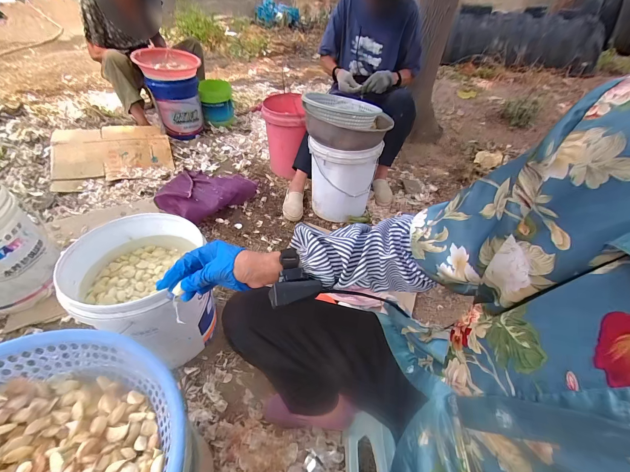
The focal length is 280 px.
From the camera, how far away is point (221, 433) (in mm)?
680

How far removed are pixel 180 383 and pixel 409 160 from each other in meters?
1.735

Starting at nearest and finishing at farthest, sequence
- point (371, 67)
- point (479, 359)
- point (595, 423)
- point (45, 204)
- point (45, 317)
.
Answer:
point (595, 423) → point (479, 359) → point (45, 317) → point (45, 204) → point (371, 67)

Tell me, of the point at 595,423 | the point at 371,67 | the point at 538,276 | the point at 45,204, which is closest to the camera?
the point at 595,423

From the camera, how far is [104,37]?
1.736 m

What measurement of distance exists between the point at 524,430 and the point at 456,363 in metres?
0.077

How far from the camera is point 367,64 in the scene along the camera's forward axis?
4.929 feet

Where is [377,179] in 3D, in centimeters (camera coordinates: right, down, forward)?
(33.8, -30.6, 151.7)

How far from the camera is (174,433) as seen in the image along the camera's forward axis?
39.2cm

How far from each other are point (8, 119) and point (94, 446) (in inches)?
92.84

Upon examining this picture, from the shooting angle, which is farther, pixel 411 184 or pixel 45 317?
pixel 411 184

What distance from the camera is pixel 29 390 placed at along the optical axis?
0.420 meters

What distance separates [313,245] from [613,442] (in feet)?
1.021

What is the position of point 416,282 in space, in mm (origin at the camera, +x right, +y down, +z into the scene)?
(141, 66, 391)

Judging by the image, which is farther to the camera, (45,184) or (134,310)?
(45,184)

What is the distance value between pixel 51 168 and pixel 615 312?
2.016 meters

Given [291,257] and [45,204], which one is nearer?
[291,257]

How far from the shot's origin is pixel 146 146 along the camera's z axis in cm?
162.2

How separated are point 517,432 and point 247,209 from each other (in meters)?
1.317

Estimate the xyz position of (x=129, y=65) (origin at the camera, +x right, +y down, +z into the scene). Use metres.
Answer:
(-1.098, -1.011, 1.655)

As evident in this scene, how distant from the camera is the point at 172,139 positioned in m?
1.868

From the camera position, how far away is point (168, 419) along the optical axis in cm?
40.6

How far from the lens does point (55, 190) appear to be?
1364 mm
